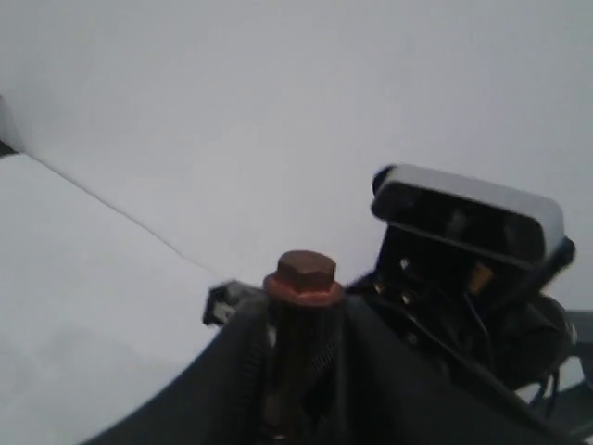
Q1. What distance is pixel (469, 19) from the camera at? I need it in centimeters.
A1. 55.6 centimeters

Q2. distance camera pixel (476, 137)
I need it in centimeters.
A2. 58.9 centimeters

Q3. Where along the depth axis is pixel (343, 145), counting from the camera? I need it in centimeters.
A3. 63.8 centimeters

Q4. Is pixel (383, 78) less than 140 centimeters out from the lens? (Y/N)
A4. Y

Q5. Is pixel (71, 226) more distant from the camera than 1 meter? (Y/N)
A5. N

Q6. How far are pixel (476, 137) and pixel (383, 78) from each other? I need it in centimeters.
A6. 14.2 centimeters

